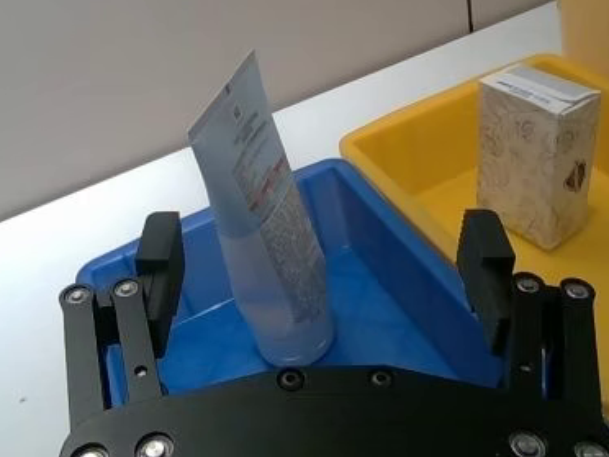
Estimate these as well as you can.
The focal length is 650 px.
Teleop here, how wide is the beige box at (537, 126) so I can set the jaws? No need to be exact. Answer in a sentence.
Side to side, the width of the beige box at (537, 126) is about 63 mm.
What is the distance between the camera and the beige box at (537, 126)? No need to be exact. Answer in a sentence.
The beige box at (537, 126) is at a depth of 348 mm.
Okay, and how long is the beige box at (537, 126)? No need to be exact. Answer in a sentence.
The true length of the beige box at (537, 126), not its pixel size, is 99 mm.
